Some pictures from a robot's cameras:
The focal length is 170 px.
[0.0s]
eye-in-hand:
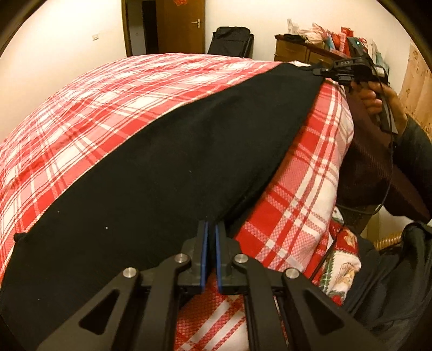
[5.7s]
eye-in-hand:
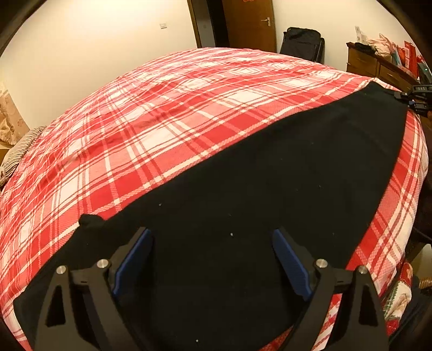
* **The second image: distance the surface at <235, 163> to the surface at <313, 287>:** 0.118 m
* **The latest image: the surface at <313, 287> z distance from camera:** 0.052 m
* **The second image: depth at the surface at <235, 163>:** 0.147 m
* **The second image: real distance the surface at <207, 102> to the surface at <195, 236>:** 0.236 m
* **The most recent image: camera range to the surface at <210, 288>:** 0.093 m
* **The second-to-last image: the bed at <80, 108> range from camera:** 0.303 m
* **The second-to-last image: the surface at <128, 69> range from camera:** 0.517 m
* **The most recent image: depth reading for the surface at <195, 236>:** 0.115 m
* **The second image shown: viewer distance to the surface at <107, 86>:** 0.787 m
